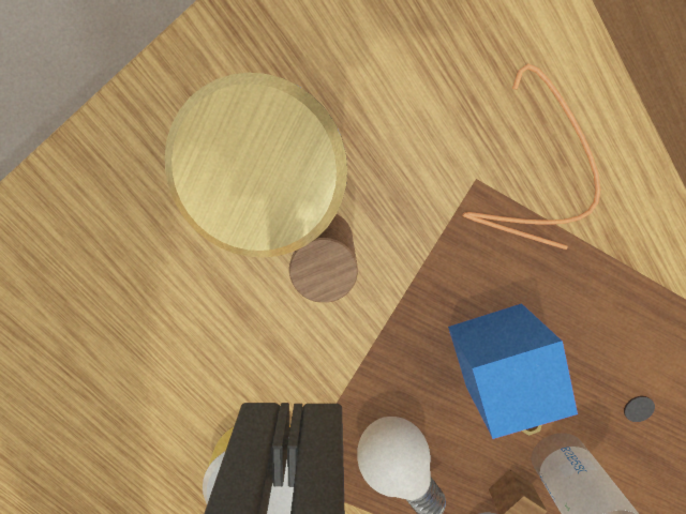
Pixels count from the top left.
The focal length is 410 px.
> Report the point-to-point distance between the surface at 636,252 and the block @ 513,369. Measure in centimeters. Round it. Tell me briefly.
Looks like 13cm.
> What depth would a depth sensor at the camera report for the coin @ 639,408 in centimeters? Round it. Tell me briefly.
About 32cm.
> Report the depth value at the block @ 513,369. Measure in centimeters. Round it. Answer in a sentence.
The block @ 513,369 sits about 25cm away.
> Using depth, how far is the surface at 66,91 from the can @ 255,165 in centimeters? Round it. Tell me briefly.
53cm or so.
